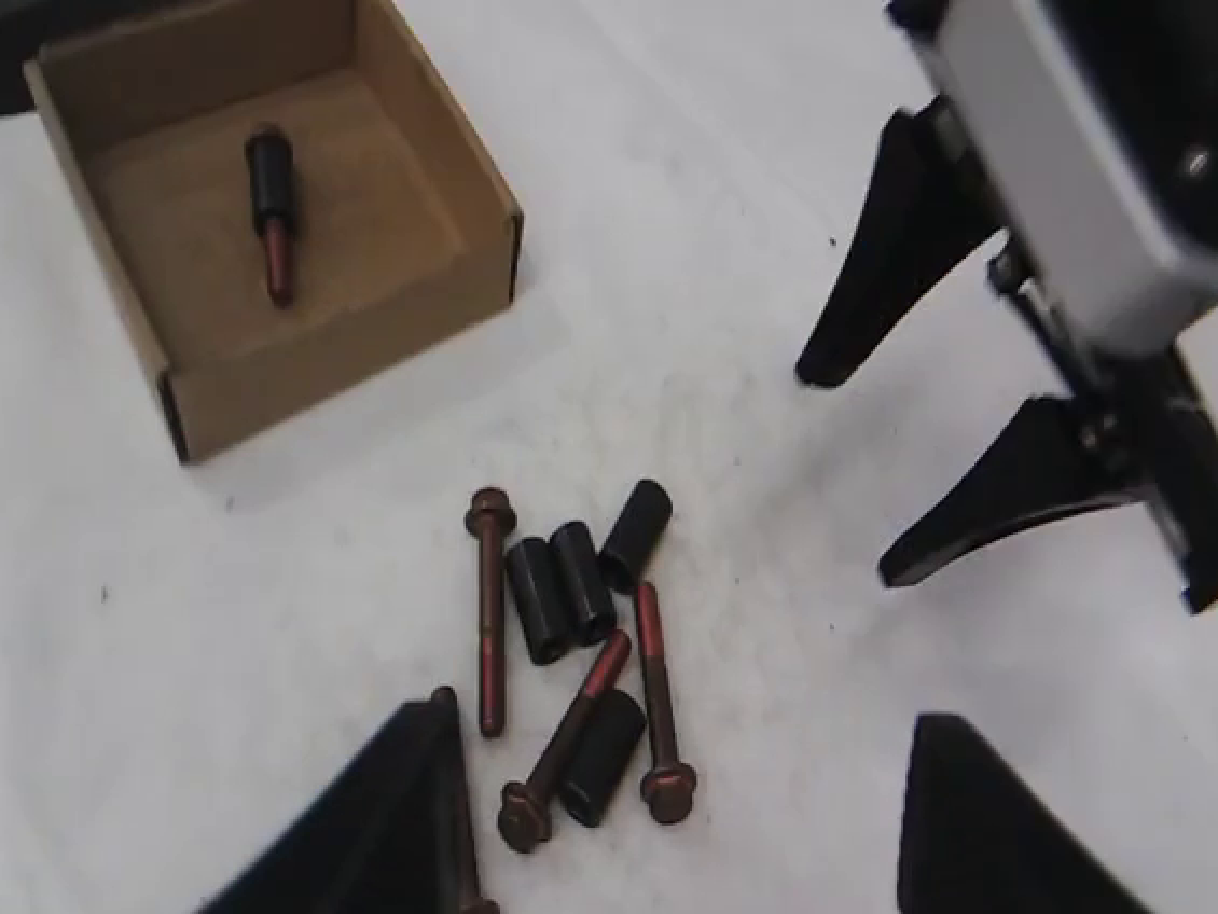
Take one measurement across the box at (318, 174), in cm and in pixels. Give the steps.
Actual span ≈ 12.5 cm
Edges: (101, 263), (465, 114)
Span in the image = √((465 − 101)² + (263 − 114)²) = 393 px
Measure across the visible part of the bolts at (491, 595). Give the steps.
Actual span ≈ 8.0 cm
Edges: (491, 488), (491, 738)
Span in the image = 738 − 488 = 250 px
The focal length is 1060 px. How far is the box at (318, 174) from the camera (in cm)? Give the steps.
Distance = focal length × actual span / span in the image = 1060 × 12.5 / 393 = 33.7 cm
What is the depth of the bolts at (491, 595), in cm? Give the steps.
Distance = focal length × actual span / span in the image = 1060 × 8.0 / 250 = 33.9 cm
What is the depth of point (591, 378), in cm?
37.9
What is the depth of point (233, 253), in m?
0.378
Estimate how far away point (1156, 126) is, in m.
0.178
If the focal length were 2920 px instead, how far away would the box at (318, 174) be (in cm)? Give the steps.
Distance = focal length × actual span / span in the image = 2920 × 12.5 / 393 = 92.9 cm
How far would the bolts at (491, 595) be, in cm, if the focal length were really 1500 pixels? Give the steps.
Distance = focal length × actual span / span in the image = 1500 × 8.0 / 250 = 48.0 cm
